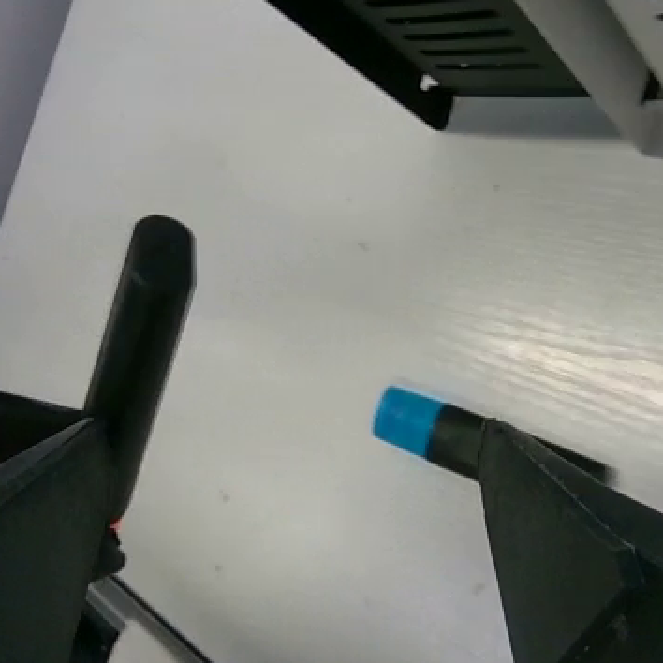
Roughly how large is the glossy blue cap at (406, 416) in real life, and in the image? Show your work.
True size ≈ 2.4 cm
Edges: (397, 444), (415, 393)
Size in pixels = √((415 - 397)² + (444 - 393)²) = 54 px
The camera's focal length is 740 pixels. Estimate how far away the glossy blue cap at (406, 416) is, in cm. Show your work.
Depth = focal length · true size / size in pixels = 740 · 2.4 / 54 = 32.9 cm
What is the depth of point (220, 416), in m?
0.430
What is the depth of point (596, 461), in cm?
28.2
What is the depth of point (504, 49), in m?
0.280
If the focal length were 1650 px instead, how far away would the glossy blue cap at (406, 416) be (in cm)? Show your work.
Depth = focal length · true size / size in pixels = 1650 · 2.4 / 54 = 73.3 cm
